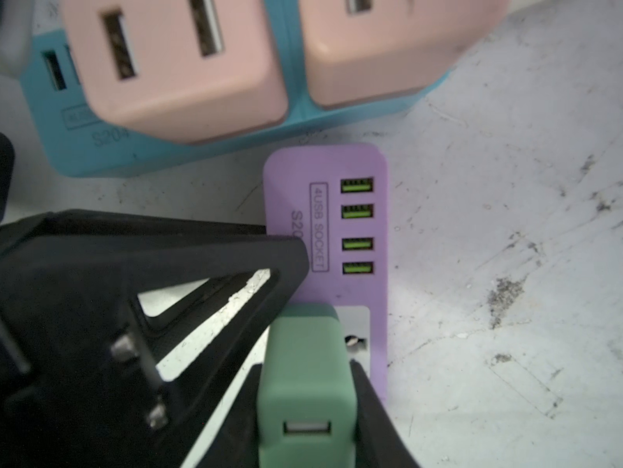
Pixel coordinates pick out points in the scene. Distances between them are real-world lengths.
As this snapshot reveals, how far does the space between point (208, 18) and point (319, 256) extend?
7.9 cm

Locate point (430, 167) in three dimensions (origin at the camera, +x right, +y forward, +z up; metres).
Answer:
(0.058, 0.130, 0.031)

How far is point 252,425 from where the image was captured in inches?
2.81

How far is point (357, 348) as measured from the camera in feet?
0.37

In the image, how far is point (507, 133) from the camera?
12.6 centimetres

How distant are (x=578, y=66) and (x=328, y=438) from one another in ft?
0.57

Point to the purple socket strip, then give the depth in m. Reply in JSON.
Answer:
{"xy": [326, 182], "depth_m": 0.102}

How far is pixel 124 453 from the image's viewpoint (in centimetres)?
6.1

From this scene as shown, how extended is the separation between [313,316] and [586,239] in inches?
5.70

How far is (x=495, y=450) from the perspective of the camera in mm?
164

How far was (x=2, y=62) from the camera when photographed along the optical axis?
59 millimetres

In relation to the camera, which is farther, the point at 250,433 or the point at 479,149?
the point at 479,149

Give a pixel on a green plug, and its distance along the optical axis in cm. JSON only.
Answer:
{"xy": [307, 365], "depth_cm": 7.6}

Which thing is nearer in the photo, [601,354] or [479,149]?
[479,149]

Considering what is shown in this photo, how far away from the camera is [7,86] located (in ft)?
0.40

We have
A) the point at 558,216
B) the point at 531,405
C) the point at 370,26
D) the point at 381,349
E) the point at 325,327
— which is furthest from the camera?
the point at 531,405

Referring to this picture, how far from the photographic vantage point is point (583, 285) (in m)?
0.14

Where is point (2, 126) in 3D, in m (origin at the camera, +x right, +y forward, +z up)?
(-0.157, 0.127, 0.051)

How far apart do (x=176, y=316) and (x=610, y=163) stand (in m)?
0.21

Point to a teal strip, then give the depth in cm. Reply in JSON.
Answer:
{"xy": [55, 137], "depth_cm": 9.8}
